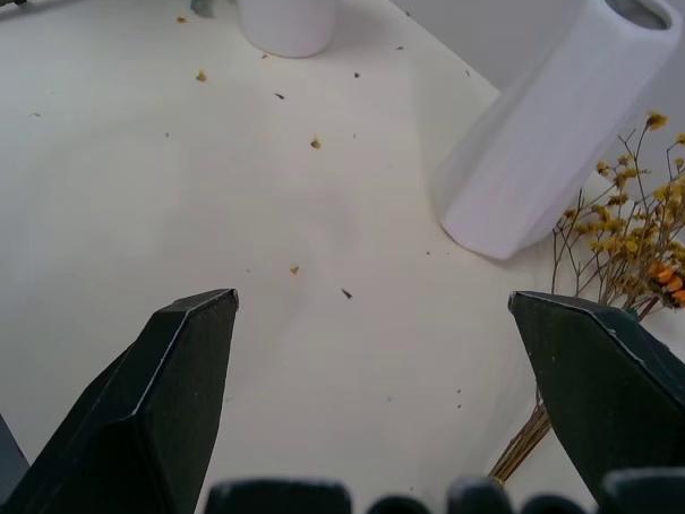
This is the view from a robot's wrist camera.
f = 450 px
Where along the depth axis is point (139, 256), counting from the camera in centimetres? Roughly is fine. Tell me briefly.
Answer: About 24 cm from the camera.
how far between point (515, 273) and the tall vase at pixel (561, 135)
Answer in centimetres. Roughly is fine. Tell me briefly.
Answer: My estimate is 11 cm.
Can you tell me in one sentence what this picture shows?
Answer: A dark two-fingered gripper is over a white surface with a white vase, a bunch of dried yellow flowers and scattered plant bits.
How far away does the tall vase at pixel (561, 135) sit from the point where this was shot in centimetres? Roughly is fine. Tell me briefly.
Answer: Around 22 cm.
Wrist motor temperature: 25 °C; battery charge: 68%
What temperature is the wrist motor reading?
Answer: 25 °C
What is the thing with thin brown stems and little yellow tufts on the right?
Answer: A bunch of dried flowers
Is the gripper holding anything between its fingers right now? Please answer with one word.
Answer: No
